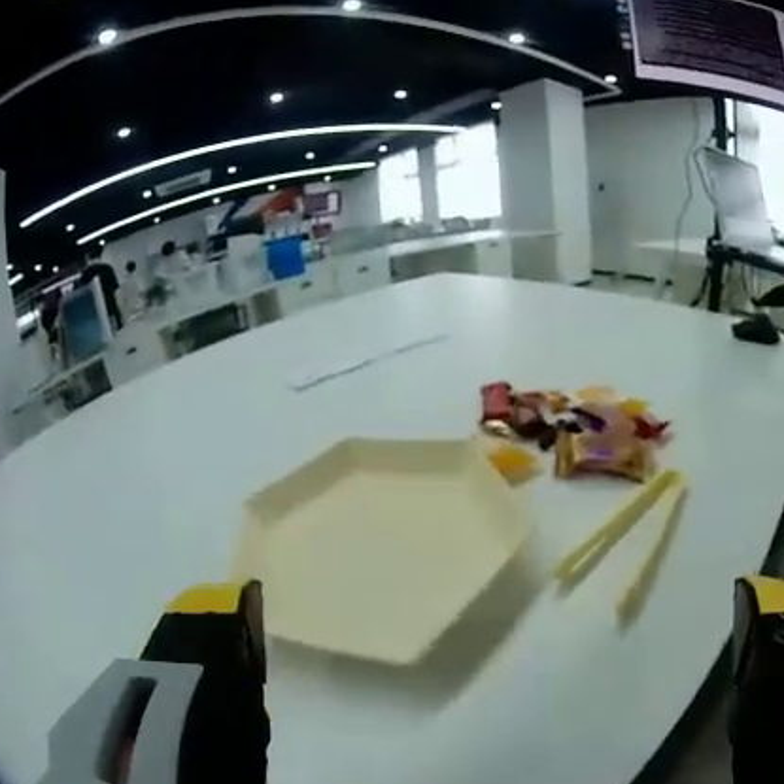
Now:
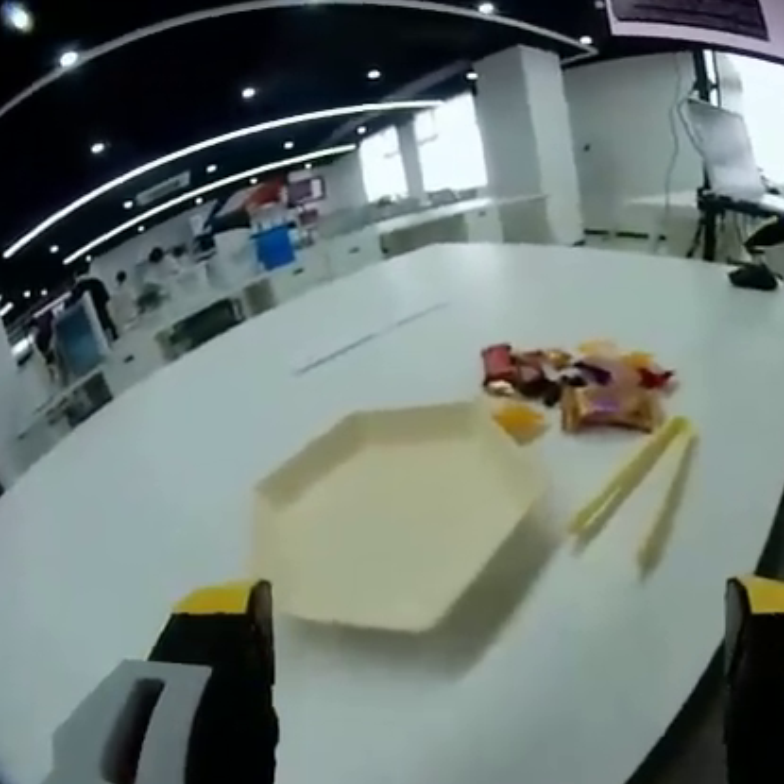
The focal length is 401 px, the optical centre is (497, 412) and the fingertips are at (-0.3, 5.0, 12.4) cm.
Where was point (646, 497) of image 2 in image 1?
[632, 548]
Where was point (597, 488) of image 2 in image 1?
[585, 535]
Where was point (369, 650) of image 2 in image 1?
[356, 679]
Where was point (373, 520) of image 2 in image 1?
[361, 549]
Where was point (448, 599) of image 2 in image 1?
[432, 635]
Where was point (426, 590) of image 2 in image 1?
[410, 624]
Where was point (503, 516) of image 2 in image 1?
[489, 558]
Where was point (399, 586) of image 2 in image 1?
[385, 618]
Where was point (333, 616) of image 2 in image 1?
[321, 643]
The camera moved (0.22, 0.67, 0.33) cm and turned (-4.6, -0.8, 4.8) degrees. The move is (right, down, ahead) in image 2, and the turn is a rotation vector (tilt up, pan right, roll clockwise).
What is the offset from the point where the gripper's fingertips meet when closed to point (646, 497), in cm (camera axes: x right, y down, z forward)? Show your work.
In image 1: (632, 548)
Lens distortion: too large to triangulate
Depth by eye ≈ 25.3 cm
Right of the camera ≈ 10.0 cm
Down from the camera ≈ 5.8 cm
From the fingertips = (right, down, depth) - fingertips = (10.0, 5.8, 25.3) - (-0.3, 5.0, 12.4) = (10.3, 0.8, 12.9) cm
Would closing now pinch that exact spot? no
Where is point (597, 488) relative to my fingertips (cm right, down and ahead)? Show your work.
In image 1: (585, 535)
Lens distortion: small
Corrected for the turn = (585, 535) rotated by (4.6, 0.8, -4.8) degrees = (598, 493)
Parallax in y = 493 - 488 = 5 px, too small to triangulate
Depth by eye ≈ 26.9 cm
Right of the camera ≈ 7.0 cm
Down from the camera ≈ 5.3 cm
From the fingertips = (right, down, depth) - fingertips = (7.0, 5.3, 26.9) - (-0.3, 5.0, 12.4) = (7.3, 0.3, 14.5) cm
Would closing now pinch that exact spot? no
